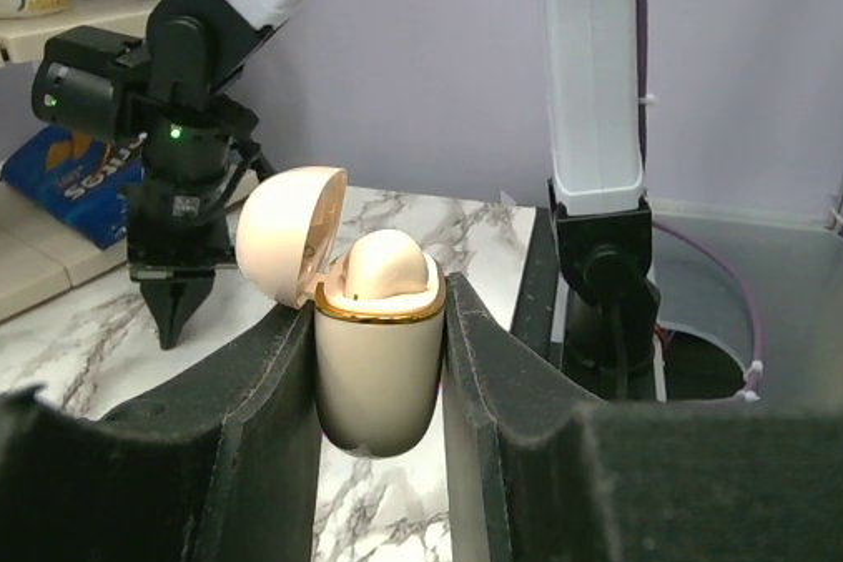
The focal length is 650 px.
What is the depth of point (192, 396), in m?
0.077
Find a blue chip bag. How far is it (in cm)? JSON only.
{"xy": [73, 175], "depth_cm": 70.2}
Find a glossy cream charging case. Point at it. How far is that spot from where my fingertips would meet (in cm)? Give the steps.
Where the fingertips would meet: pixel (385, 289), depth ~ 14.9 cm
Glossy cream charging case: pixel (378, 298), depth ~ 10.9 cm
Ahead = object depth - fingertip depth = 10.9 - 14.9 = -4.0 cm
Right of the fingertips ~ 0.1 cm
Down from the fingertips ~ -0.4 cm
Total distance = sqrt(ahead**2 + right**2 + down**2) = sqrt((-4.0)**2 + 0.1**2 + (-0.4)**2) = 4.0 cm
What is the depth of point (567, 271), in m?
0.444
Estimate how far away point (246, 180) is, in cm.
73.4
